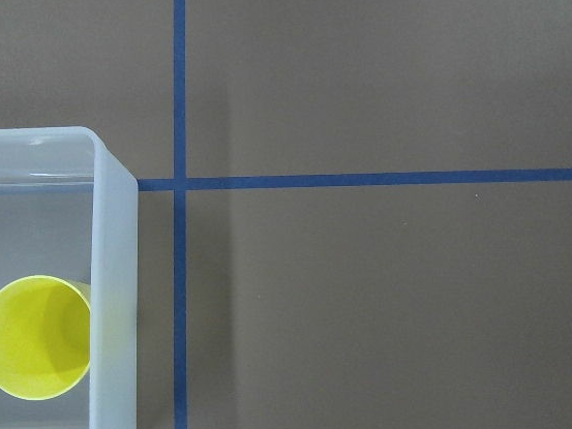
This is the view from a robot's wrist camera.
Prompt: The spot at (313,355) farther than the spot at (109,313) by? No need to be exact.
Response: Roughly 7 cm.

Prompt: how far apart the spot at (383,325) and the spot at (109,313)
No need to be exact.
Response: Roughly 21 cm.

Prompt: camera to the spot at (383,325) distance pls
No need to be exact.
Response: Roughly 38 cm.

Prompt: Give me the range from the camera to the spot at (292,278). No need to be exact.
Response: Roughly 39 cm.

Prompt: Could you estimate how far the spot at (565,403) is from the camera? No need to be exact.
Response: Roughly 38 cm.

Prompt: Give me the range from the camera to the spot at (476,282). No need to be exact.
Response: Roughly 39 cm.

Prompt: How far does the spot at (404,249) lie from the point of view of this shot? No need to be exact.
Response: Roughly 39 cm.

